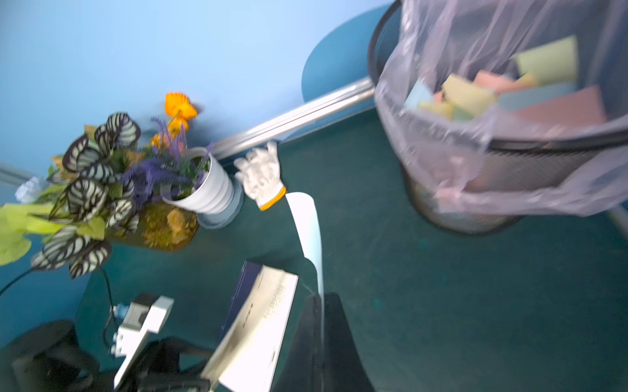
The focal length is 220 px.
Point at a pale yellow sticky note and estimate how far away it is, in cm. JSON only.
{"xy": [550, 60], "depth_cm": 25.2}
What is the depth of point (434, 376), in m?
0.295
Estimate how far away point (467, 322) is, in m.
0.307
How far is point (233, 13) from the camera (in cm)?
37.0
